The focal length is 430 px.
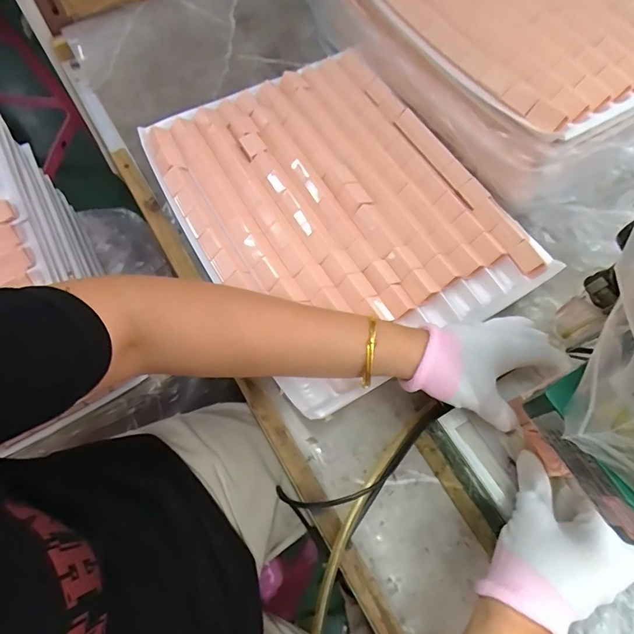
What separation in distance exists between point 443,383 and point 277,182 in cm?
28.1

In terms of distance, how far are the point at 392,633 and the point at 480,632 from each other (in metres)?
0.079

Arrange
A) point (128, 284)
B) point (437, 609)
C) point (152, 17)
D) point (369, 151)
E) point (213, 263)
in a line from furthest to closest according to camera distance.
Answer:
point (152, 17) > point (369, 151) > point (213, 263) > point (437, 609) > point (128, 284)

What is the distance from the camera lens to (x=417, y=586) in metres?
0.371

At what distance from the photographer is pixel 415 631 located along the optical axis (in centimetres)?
36.6

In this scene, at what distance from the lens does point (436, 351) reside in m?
0.327

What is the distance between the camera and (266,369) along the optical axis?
339 millimetres

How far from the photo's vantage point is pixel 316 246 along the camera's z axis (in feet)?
1.463

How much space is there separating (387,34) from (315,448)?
0.474 m

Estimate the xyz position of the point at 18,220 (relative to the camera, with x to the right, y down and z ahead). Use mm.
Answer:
(-303, -98, 441)

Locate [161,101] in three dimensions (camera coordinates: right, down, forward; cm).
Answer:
(-21.6, -29.9, 60.1)

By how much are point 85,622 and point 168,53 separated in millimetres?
672

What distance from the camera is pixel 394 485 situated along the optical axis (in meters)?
0.399

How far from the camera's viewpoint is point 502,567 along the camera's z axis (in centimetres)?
30.5

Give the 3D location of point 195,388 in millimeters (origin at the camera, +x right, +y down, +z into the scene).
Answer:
(-193, 113, 689)

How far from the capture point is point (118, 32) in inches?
24.67

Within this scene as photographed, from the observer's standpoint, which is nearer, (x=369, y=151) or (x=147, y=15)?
(x=369, y=151)

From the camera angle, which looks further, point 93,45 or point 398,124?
point 93,45

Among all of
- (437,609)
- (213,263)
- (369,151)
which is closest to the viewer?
(437,609)

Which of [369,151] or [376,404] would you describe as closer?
[376,404]

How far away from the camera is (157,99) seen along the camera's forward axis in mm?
601

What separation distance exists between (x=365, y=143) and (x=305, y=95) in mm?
106

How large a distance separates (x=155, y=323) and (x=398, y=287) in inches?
9.21
